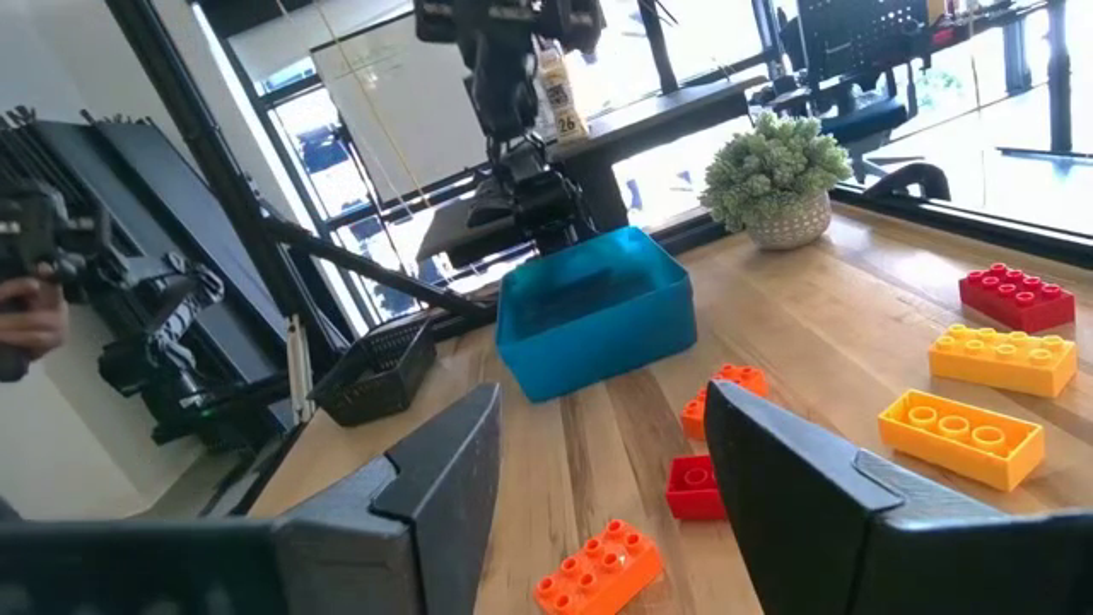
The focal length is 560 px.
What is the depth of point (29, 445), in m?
2.27
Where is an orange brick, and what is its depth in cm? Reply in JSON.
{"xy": [1015, 361], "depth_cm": 31.7}
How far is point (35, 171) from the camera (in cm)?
224.7
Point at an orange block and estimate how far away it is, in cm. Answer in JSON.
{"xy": [981, 443], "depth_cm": 27.2}
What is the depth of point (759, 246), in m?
0.68
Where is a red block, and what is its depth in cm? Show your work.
Position in the image: (695, 504)
Opposite edges: (682, 456), (700, 519)
Size in the image = √((700 - 682)² + (519 - 456)²) = 66 px
Real size ≈ 3.6 cm
Distance = focal length × real size / size in the image = 560 × 3.6 / 66 = 30.5 cm
